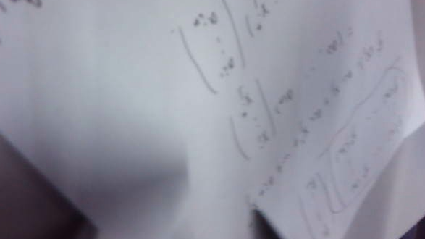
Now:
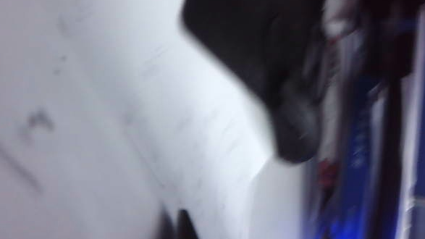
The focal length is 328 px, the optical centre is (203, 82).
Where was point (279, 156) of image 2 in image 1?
out of view
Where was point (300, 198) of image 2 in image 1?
out of view
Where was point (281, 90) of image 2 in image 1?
out of view
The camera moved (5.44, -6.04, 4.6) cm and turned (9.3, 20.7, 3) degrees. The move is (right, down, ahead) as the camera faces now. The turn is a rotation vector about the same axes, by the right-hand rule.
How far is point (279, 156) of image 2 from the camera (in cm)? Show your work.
Match in image 1: out of view, so can't triangulate
Estimated depth: about 33.7 cm
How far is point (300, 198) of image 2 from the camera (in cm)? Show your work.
Match in image 1: out of view, so can't triangulate
Estimated depth: about 40.3 cm
